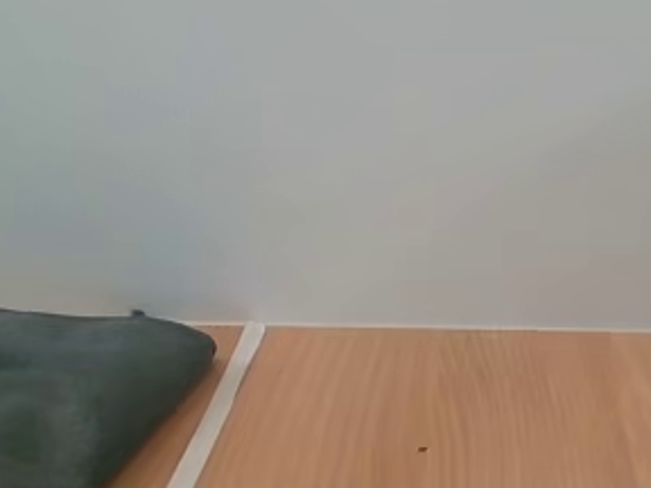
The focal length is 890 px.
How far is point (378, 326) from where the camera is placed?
19.92 inches

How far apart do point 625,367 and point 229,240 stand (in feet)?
0.741

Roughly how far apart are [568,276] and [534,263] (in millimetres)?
20

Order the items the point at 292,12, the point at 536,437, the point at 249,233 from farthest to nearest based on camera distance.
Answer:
1. the point at 249,233
2. the point at 292,12
3. the point at 536,437

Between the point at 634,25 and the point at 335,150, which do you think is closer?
the point at 634,25

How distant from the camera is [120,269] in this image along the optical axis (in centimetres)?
52.3

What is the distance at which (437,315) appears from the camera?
49.7 centimetres

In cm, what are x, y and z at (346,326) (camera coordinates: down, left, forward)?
(4.8, -1.3, 51.0)

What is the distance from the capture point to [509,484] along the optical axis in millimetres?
365

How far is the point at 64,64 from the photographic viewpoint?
474 mm

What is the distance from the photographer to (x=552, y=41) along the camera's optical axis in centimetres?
42.4

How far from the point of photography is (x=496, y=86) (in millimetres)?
439

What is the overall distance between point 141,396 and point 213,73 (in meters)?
0.166

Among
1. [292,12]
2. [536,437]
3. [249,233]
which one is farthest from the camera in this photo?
[249,233]

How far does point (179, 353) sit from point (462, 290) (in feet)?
0.517

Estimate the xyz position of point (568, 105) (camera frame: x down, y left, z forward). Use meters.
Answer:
(-0.068, -0.121, 0.435)

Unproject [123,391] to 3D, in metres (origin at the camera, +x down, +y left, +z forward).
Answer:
(0.069, 0.092, 0.410)

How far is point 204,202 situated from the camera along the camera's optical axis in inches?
19.45

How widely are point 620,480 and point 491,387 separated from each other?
0.092 meters

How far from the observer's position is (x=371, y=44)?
0.440 m

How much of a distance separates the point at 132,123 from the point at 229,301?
113 mm

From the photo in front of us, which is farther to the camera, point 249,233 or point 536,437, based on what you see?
point 249,233
